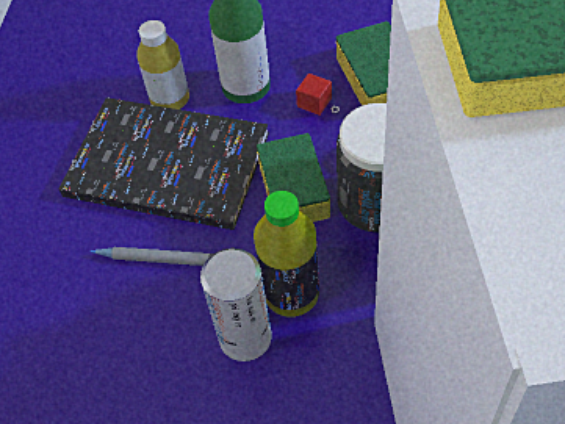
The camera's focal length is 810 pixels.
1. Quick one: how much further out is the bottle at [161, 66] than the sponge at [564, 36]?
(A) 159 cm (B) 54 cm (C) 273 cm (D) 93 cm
B
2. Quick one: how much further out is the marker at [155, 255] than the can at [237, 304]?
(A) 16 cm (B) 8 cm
A
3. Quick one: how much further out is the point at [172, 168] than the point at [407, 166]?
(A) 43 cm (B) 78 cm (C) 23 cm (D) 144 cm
A
